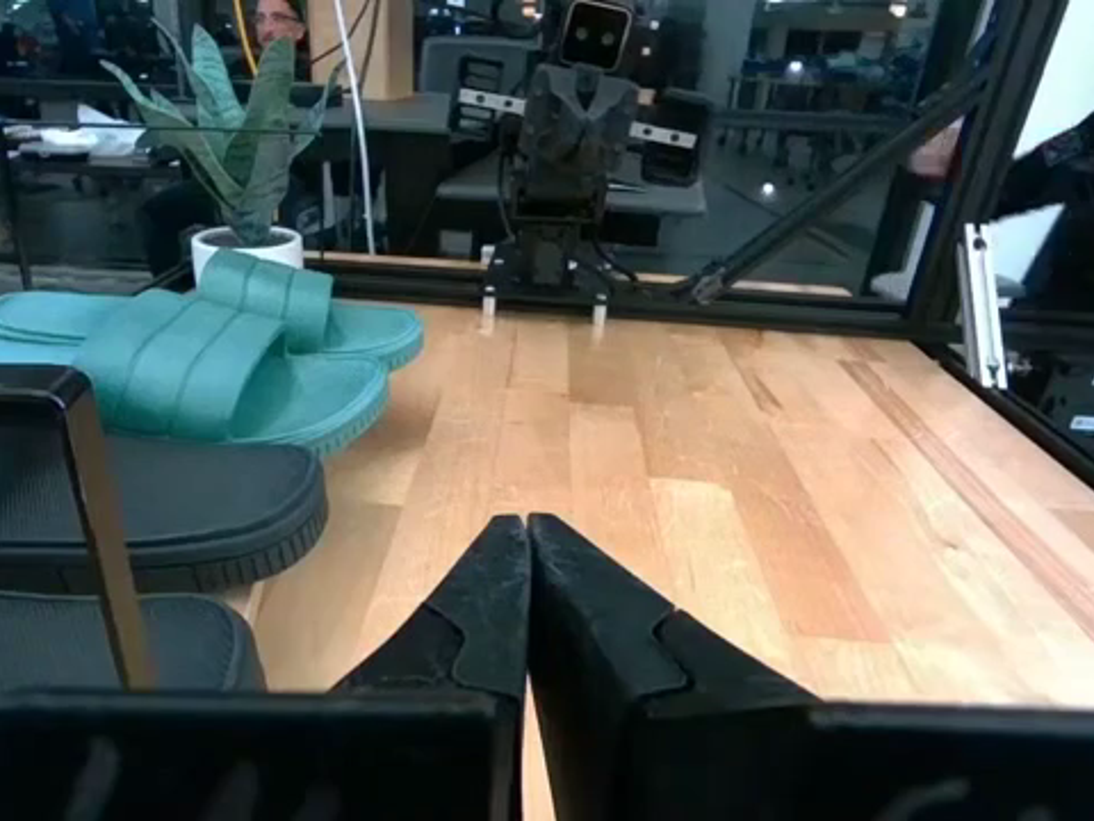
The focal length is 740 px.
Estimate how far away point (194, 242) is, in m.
0.649
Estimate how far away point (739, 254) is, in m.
0.711
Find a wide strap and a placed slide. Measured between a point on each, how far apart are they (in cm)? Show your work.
Wide strap: pixel (272, 288), depth: about 42.3 cm
Placed slide: pixel (185, 361), depth: about 34.2 cm
Offset across the image: about 5.2 cm
Depth offset = 42.3 - 34.2 = 8.1 cm
Straight-line distance = sqrt(offset across the image^2 + depth offset^2) = sqrt(5.2^2 + 8.1^2) = 9.6 cm
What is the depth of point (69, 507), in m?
0.291
